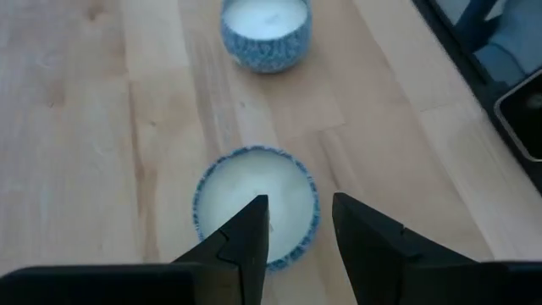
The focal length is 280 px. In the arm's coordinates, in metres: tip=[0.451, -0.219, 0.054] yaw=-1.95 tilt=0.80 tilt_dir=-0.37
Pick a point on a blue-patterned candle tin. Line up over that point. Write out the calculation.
Blue-patterned candle tin: at (290, 200)
Where the gripper would land: (295, 216)
Error right in the image ≈ -0.002 m
Error up in the image ≈ 0.008 m
Image right, in the arm's axes = (cos(yaw), sin(yaw)) = (cos(-1.95), sin(-1.95)) = (-0.370, -0.929)
Image up, in the arm's axes = (-sin(yaw), cos(yaw)) = (0.929, -0.370)
Move = error right × image right + error up × image up = -0.002 × (-0.370, -0.929) + 0.008 × (0.929, -0.370) = (0.008, -0.001) m
Target = tip + move = (0.451, -0.219) + (0.008, -0.001) = (0.459, -0.220) m
Distance to move = √(0.008² + (-0.001)²) = 0.008 m
Lined up to begin with (within 0.02 m)? 0.008 < 0.02, so yes
